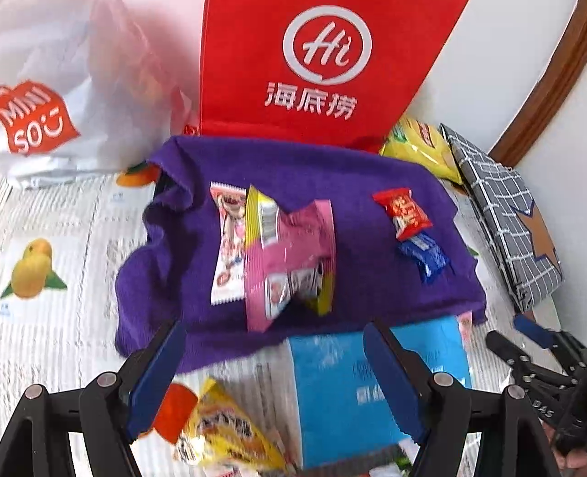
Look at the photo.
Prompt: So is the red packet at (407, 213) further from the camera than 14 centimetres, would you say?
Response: Yes

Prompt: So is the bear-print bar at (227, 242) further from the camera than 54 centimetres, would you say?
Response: No

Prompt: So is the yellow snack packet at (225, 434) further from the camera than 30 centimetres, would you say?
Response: No

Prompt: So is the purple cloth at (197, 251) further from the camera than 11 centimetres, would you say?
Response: Yes

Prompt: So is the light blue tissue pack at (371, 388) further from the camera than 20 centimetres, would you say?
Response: No

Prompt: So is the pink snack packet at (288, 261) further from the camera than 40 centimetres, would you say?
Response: No

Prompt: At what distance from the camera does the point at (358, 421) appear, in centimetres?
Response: 14.4 centimetres

